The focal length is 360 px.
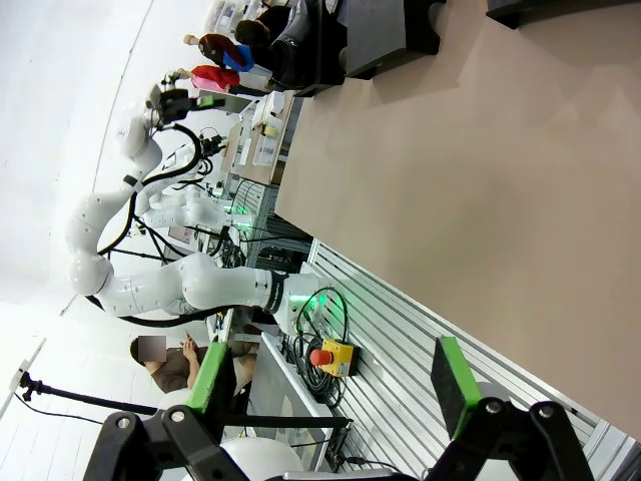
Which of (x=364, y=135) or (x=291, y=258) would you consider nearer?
(x=364, y=135)

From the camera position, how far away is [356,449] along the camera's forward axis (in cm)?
73.9

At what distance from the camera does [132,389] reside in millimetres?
2957

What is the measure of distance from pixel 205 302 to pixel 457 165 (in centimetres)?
72.1

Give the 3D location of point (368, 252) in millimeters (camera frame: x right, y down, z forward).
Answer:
(80, 7, 614)

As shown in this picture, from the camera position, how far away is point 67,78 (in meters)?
3.832

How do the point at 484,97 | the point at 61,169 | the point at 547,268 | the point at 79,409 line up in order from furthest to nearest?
1. the point at 61,169
2. the point at 79,409
3. the point at 484,97
4. the point at 547,268

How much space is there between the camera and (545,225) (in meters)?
0.309

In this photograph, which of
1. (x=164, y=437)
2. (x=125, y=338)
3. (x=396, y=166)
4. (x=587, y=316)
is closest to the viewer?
(x=164, y=437)

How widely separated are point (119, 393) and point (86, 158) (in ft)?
10.344

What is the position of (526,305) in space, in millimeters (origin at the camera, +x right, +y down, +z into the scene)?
(203, 57, 315)

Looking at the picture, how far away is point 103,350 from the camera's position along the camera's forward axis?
3.313 meters

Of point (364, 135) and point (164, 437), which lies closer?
point (164, 437)

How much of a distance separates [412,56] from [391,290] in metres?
0.470

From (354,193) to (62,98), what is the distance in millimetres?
5240

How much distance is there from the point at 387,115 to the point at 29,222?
17.380 ft

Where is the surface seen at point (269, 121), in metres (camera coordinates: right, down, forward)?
(-0.315, -0.778, 2.131)

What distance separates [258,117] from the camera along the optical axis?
2.385m

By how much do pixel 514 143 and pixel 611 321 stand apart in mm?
223

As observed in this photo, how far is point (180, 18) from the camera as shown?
4.386 metres

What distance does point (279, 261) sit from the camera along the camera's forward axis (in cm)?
248.2

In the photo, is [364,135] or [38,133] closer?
[364,135]

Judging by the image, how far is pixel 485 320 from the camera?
0.359m
